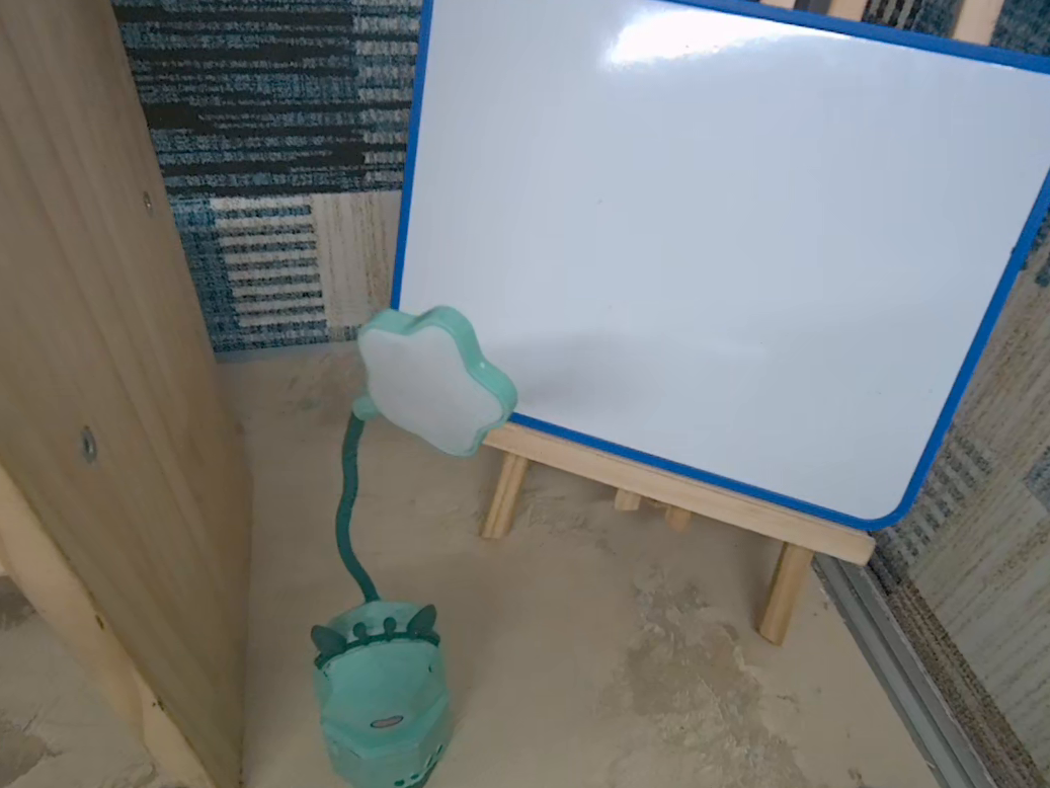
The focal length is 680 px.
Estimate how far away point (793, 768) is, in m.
0.370
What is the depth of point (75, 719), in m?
0.353
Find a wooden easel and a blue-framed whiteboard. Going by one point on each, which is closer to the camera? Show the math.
Wooden easel: pixel (673, 487), depth ≈ 38.2 cm
Blue-framed whiteboard: pixel (716, 235), depth ≈ 33.6 cm
Comparison: 33.6 < 38.2
Answer: blue-framed whiteboard
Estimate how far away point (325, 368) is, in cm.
54.2
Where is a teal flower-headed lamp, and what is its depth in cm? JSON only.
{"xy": [386, 718], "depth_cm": 29.0}
